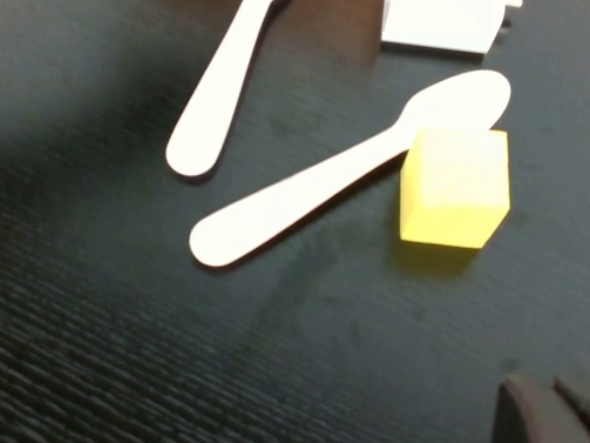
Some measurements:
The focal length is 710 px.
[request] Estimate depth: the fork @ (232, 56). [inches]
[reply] 13.3
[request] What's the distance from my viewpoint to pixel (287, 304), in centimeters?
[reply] 28.5
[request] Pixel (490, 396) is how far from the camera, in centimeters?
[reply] 27.7
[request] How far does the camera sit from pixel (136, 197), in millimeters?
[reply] 301
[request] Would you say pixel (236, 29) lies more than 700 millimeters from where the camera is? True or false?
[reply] False.
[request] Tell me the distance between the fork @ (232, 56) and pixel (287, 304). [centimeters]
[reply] 12.6
